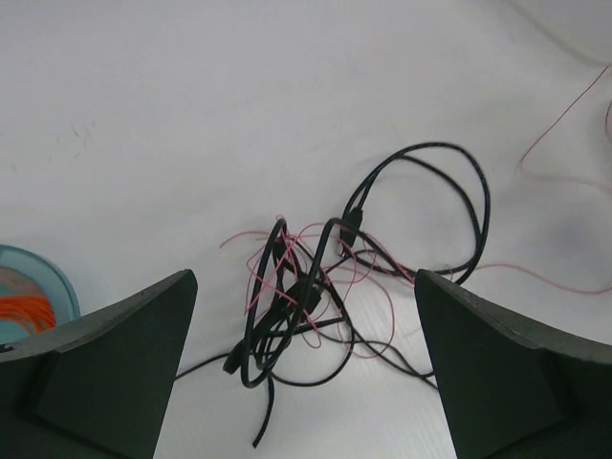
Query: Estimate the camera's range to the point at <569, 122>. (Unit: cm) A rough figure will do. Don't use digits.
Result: Forty-five centimetres.
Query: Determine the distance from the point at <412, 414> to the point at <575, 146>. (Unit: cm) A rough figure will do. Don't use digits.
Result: Thirty-six centimetres.
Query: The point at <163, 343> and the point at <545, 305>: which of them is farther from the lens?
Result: The point at <545, 305>.
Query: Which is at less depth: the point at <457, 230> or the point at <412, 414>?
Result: The point at <412, 414>.
